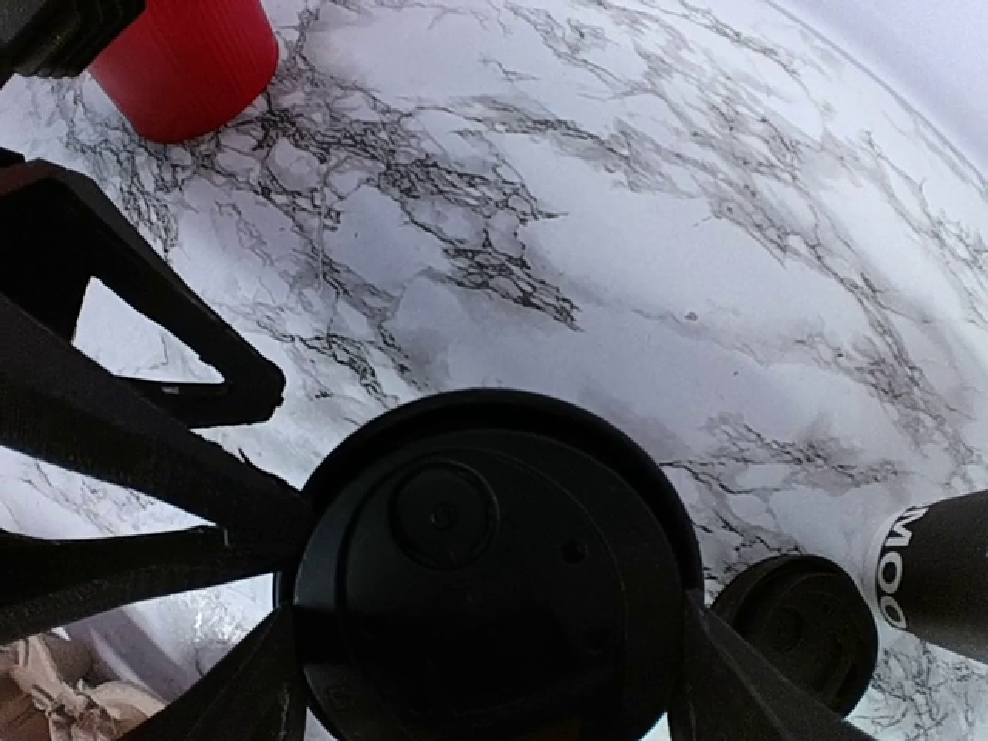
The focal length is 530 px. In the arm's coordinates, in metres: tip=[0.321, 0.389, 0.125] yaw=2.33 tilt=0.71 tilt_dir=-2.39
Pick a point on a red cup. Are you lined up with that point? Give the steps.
Red cup: at (193, 60)
Going straight down, the gripper lands at: (487, 635)
Error right in the image ≈ -0.143 m
Error up in the image ≈ 0.230 m
Image right, in the arm's axes = (cos(yaw), sin(yaw)) = (cos(2.33), sin(2.33)) = (-0.688, 0.725)
Image up, in the arm's axes = (-sin(yaw), cos(yaw)) = (-0.725, -0.688)
Move = error right * image right + error up * image up = -0.143 * (-0.688, 0.725) + 0.230 * (-0.725, -0.688) = (-0.068, -0.262) m
Target = tip + move = (0.321, 0.389) + (-0.068, -0.262) = (0.253, 0.127) m
Length of the move = sqrt((-0.068)^2 + (-0.262)^2) = 0.271 m
Lined up (within 0.02 m)? 0.271 >= 0.02, so no
